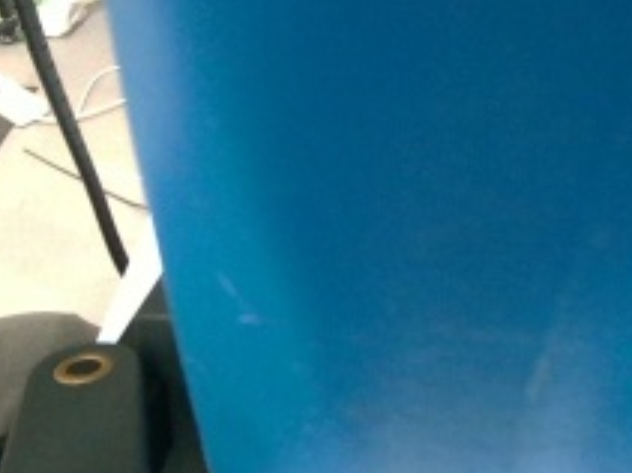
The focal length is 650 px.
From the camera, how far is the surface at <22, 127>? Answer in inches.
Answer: roughly 70.0 in
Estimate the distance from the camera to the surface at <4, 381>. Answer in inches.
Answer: roughly 16.6 in
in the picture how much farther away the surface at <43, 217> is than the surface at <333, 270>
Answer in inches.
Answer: roughly 57.8 in
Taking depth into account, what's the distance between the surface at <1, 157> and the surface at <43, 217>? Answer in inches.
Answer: roughly 11.3 in
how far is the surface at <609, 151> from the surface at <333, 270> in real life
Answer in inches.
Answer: roughly 0.8 in
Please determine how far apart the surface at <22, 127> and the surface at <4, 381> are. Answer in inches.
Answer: roughly 60.1 in
